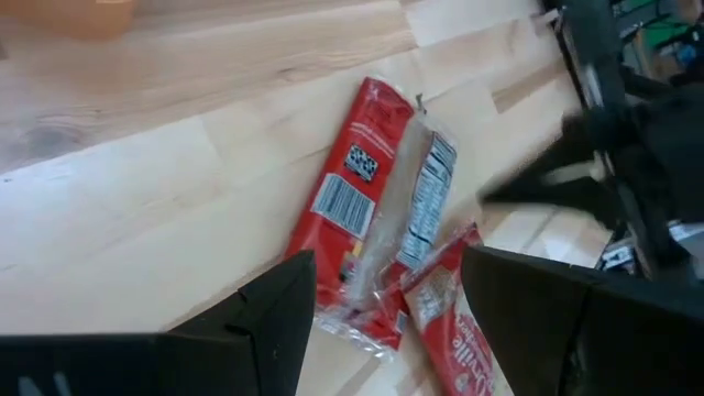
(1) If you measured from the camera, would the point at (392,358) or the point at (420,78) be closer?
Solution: The point at (392,358) is nearer the lens.
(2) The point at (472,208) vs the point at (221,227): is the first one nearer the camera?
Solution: no
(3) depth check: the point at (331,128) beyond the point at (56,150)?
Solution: yes
